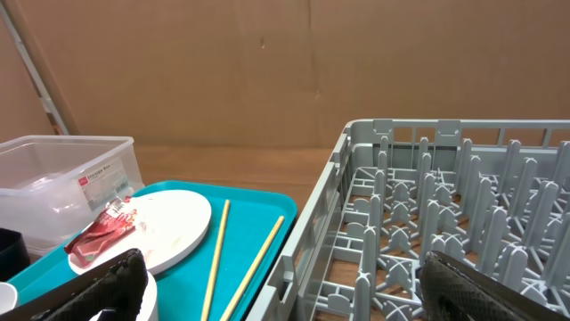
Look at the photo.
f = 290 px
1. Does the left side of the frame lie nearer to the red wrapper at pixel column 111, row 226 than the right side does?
yes
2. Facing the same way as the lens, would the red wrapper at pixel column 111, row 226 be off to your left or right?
left
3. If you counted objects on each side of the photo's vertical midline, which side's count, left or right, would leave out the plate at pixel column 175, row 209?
right
